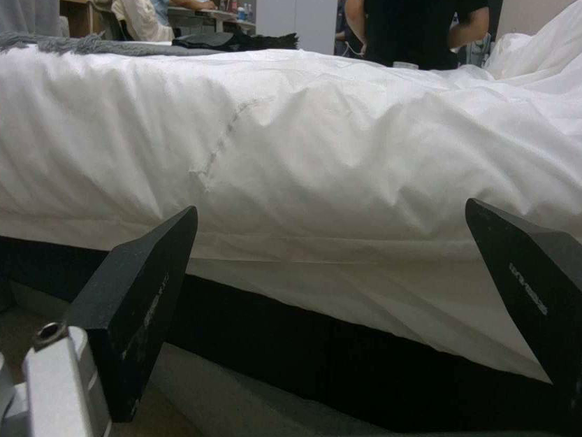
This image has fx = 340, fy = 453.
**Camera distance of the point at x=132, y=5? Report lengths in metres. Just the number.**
2.608

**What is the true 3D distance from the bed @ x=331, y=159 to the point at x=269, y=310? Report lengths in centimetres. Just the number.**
21.5

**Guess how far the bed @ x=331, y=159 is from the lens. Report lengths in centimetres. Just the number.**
33.3

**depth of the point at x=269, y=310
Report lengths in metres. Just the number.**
0.481

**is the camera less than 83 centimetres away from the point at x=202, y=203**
yep

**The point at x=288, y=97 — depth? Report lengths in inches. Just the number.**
14.6

